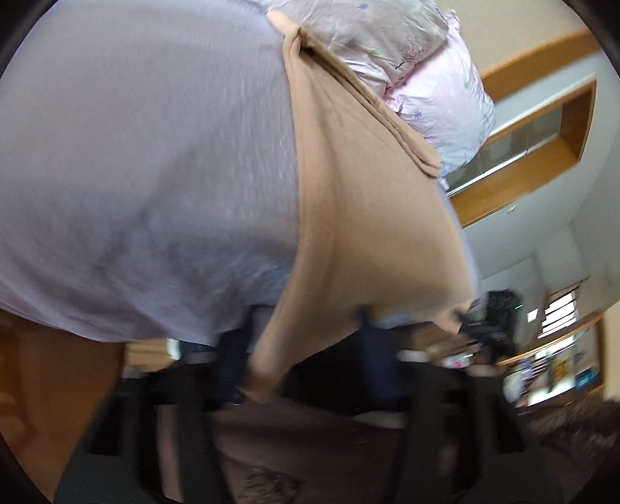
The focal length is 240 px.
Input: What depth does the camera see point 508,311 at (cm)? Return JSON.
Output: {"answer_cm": 31.5}
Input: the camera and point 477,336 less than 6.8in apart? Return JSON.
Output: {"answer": false}
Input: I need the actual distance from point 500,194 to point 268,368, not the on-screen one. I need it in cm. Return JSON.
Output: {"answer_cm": 204.8}
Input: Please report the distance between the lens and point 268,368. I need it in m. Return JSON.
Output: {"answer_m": 0.084}
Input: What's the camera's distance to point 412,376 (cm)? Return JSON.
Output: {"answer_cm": 7.4}
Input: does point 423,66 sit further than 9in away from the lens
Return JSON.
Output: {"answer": true}
